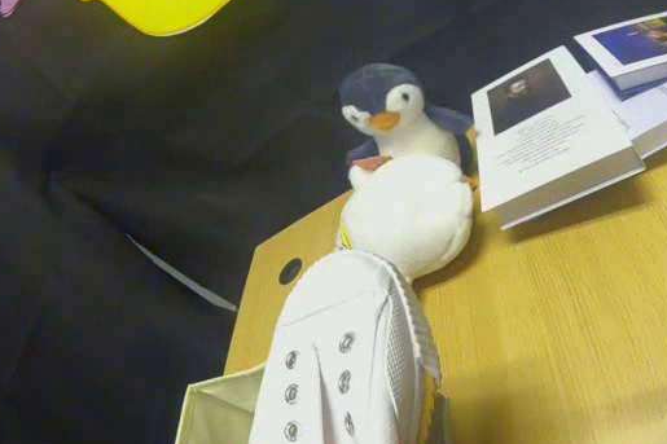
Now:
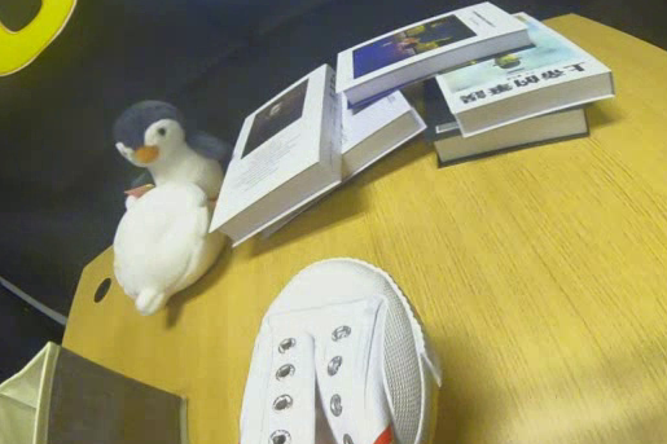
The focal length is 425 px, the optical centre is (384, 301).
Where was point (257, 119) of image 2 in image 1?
[492, 97]
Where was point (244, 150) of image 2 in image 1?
[494, 127]
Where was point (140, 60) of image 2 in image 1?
[338, 25]
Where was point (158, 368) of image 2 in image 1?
hidden
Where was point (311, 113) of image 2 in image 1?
[585, 94]
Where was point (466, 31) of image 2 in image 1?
out of view
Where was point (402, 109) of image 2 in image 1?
out of view
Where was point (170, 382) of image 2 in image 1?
hidden
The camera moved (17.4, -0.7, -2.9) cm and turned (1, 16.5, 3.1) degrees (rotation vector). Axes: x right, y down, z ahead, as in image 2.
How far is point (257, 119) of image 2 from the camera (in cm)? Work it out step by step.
Same point in image 1: (492, 97)
Lens distortion: too large to triangulate
Depth by eye ≈ 56.6 cm
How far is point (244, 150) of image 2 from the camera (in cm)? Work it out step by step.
Same point in image 1: (494, 127)
Lens distortion: too large to triangulate
Depth by eye ≈ 51.9 cm
